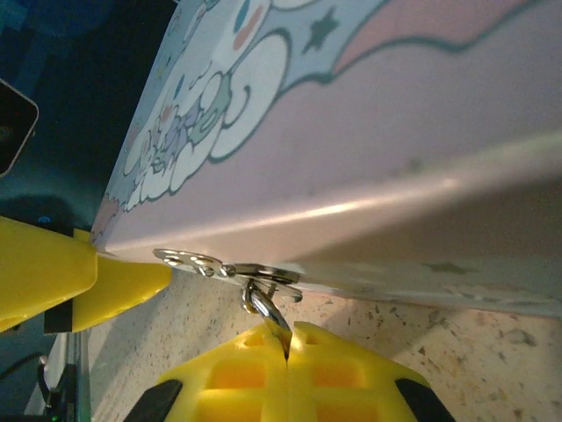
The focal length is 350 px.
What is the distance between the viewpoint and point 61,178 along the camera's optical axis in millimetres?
562

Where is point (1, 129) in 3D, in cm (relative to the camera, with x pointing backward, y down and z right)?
(-16.4, -4.1, -13.6)

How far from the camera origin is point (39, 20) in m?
0.507

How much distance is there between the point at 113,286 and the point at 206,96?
14.4cm

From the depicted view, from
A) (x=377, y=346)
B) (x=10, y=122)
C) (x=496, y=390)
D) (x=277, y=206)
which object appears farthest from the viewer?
(x=10, y=122)

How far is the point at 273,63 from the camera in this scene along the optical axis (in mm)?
64

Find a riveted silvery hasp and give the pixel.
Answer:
(198, 260)

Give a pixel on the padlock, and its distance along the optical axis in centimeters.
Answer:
(266,309), 9.1 centimeters

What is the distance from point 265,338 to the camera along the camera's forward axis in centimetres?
8.2

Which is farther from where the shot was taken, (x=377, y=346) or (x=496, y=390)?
(x=377, y=346)

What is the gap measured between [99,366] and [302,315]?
295mm

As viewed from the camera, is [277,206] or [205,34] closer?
[277,206]

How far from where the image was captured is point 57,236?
0.108m

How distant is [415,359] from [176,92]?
0.107m

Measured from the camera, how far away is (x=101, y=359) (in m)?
0.338

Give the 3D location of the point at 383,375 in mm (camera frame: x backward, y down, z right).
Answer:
(-64, 30, 19)

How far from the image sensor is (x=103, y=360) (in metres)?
0.331

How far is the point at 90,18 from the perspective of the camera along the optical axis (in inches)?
21.07

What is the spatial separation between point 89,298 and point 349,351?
0.549ft
